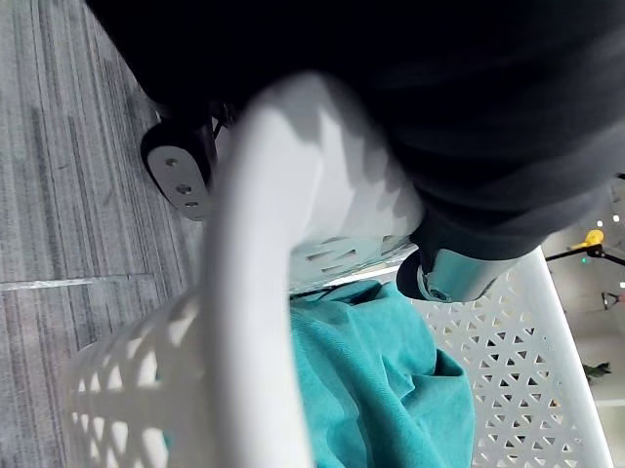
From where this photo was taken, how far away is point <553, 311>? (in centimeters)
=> around 17.7 cm
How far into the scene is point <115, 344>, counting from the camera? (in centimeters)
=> around 8.7 cm
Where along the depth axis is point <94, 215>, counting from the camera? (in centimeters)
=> around 63.2 cm
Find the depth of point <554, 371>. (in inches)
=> around 7.0 in
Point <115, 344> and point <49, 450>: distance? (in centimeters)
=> around 62.6 cm
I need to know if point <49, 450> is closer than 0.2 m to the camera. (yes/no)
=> no
